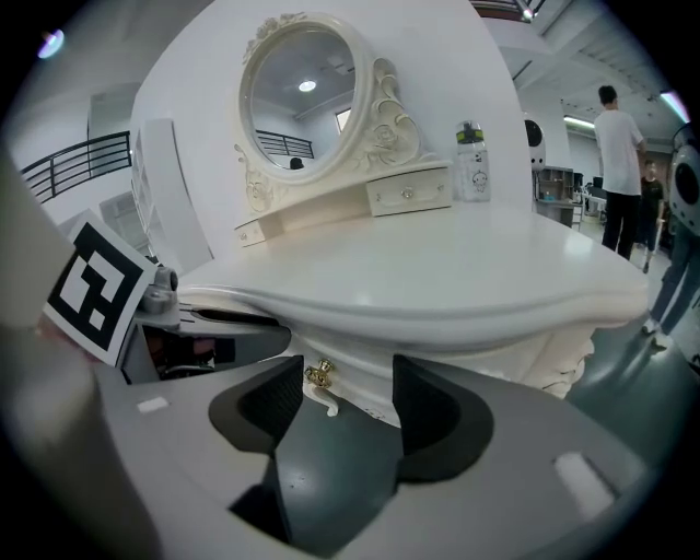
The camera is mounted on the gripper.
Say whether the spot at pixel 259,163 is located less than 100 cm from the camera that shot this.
yes

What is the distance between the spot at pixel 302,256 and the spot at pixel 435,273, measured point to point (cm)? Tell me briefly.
Close to 14.6 cm.

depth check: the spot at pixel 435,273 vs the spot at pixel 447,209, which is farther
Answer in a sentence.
It's the spot at pixel 447,209.

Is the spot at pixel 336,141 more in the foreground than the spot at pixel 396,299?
no

